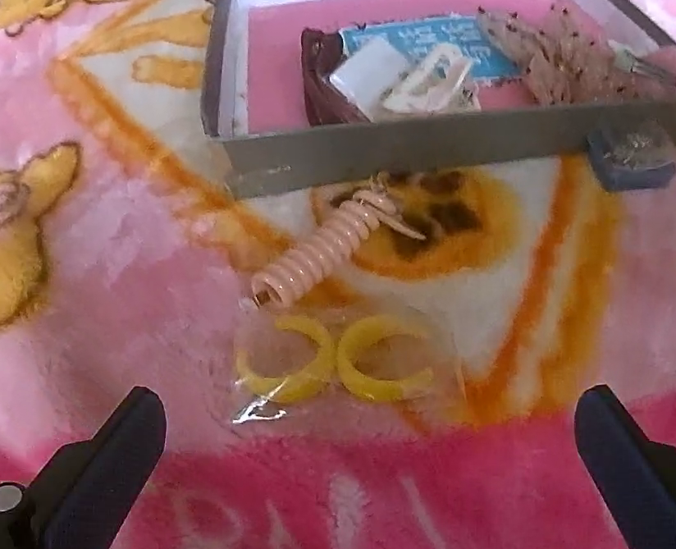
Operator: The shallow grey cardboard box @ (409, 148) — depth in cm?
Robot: 23.3
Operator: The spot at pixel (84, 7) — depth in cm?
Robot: 40.8
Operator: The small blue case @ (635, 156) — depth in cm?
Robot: 22.2
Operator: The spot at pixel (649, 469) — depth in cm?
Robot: 7.2
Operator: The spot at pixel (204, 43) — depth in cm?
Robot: 33.9
